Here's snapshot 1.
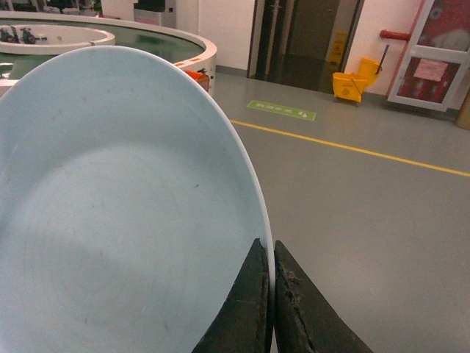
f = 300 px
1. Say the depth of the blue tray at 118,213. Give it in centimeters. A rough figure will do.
~14 centimeters
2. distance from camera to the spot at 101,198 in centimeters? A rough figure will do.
~14 centimeters
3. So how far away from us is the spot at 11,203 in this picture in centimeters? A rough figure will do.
~15 centimeters
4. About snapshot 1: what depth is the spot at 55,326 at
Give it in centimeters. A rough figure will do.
~14 centimeters
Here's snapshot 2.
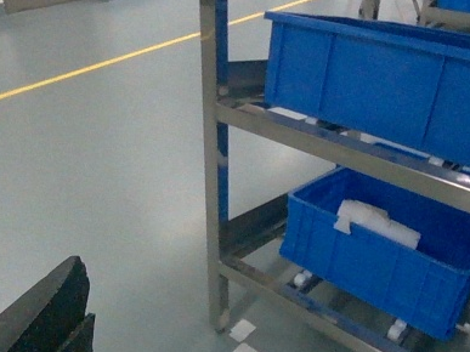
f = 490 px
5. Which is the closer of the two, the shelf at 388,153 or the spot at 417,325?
the shelf at 388,153
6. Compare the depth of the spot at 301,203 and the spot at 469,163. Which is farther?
the spot at 301,203
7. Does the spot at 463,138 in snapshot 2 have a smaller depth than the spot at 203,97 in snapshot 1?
no
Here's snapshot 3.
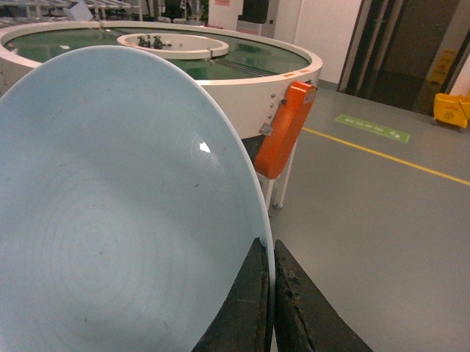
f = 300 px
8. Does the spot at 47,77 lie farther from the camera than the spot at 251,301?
yes
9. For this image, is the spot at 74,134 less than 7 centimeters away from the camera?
no
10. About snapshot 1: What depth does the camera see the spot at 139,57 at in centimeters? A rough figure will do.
~12 centimeters
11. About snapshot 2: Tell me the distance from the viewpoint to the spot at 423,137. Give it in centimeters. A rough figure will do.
~77 centimeters
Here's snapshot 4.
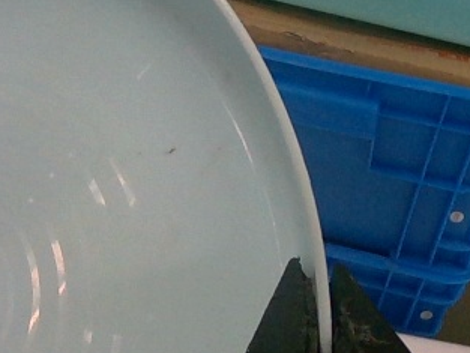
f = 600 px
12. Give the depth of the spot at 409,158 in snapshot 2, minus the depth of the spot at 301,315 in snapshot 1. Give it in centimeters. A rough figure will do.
70 centimeters
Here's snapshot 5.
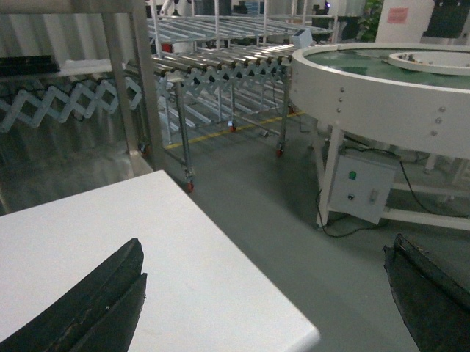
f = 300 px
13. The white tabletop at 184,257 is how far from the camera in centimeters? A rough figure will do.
~45 centimeters
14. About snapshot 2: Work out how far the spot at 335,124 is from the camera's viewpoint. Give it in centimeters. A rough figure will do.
~89 centimeters
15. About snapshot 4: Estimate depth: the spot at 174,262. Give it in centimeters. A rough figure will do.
~12 centimeters
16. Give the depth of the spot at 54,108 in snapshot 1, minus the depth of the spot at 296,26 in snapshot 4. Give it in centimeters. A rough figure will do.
-34 centimeters
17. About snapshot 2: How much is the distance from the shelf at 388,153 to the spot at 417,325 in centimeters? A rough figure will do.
~43 centimeters
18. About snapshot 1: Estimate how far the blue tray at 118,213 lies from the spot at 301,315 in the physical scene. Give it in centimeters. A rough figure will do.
~10 centimeters
